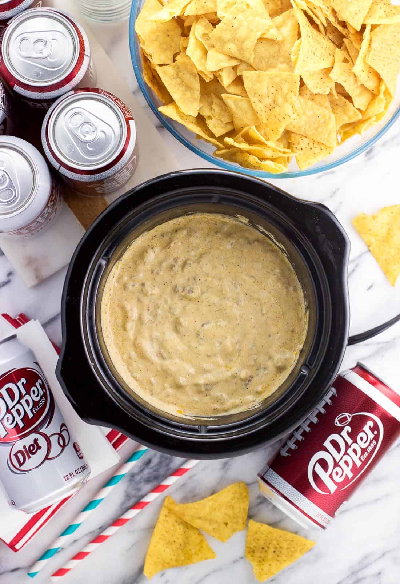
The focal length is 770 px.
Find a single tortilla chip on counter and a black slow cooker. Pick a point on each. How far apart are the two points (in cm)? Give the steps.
Single tortilla chip on counter: at (216, 511), depth ≈ 64.3 cm
Black slow cooker: at (278, 225), depth ≈ 54.3 cm
Difference in the image plane ≈ 23.4 cm
Depth difference = 64.3 − 54.3 = 10.0 cm
Total distance = √(difference in the image plane² + depth difference²) = √(23.4² + 10.0²) = 25.4 cm
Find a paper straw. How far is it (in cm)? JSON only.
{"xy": [123, 519], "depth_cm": 64.0}
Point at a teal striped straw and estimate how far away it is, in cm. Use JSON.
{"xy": [86, 511], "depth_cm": 63.6}
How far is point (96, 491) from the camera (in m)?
0.645
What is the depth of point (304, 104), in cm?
56.1
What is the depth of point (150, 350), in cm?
56.6
